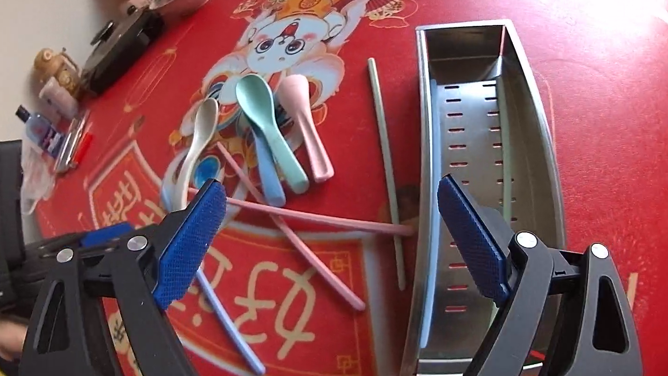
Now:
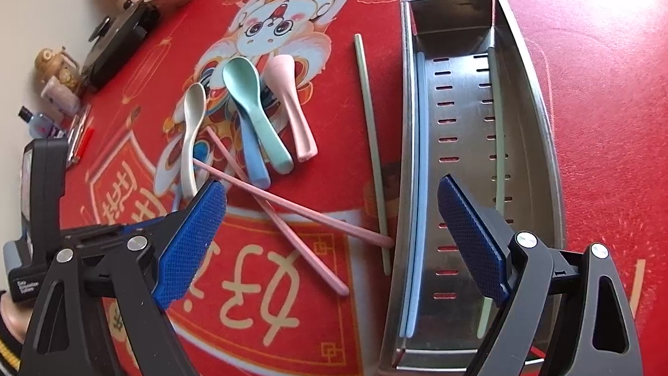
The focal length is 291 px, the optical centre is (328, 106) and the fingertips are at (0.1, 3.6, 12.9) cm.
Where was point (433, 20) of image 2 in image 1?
[445, 48]
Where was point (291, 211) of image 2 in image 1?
[307, 229]
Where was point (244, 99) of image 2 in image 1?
[258, 116]
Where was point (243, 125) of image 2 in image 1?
[258, 143]
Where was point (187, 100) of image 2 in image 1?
[198, 114]
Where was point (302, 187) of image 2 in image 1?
[318, 207]
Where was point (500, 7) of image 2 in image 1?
[509, 38]
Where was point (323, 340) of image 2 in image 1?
[339, 353]
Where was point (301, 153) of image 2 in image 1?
[317, 174]
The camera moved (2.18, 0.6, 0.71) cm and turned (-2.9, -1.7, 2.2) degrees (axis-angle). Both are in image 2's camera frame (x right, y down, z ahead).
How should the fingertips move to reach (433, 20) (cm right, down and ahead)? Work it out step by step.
Same point in image 1: (445, 48)
Lens distortion: small
Without the rotation = (445, 48) rotated by (2.9, 1.7, -2.2) degrees = (454, 27)
Disparity in x = 454 - 433 = 21 px
Pixels from centre = 454 - 328 = 126 px
Depth = (focal length × move right - pixels from centre × move ahead) / disparity = (291 × 2.18 - 126 × 0.71) / 21 = (634.38 - 89.46) / 21 = 544.92 / 21 = 25.9 cm
Right of the camera ≈ 10.2 cm
Down from the camera ≈ -8.3 cm
Offset = (right, down, depth) - fingertips = (10.2, -8.3, 25.9) - (0.1, 3.6, 12.9) = (10.1, -11.9, 13.0) cm
Between the fingers? no
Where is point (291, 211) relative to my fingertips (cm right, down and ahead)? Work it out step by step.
Same point in image 1: (307, 229)
Lens distortion: small
Without the rotation = (307, 229) rotated by (2.9, 1.7, -2.2) degrees = (320, 212)
Disparity in x = 320 - 291 = 29 px
Pixels from centre = 320 - 328 = -8 px
Depth = (focal length × move right - pixels from centre × move ahead) / disparity = (291 × 2.18 - (-8) × 0.71) / 29 = (634.38 - (-5.68)) / 29 = 640.06 / 29 = 22.1 cm
Right of the camera ≈ -2.9 cm
Down from the camera ≈ 8.4 cm
Offset = (right, down, depth) - fingertips = (-2.9, 8.4, 22.1) - (0.1, 3.6, 12.9) = (-3.0, 4.8, 9.2) cm
Between the fingers? no
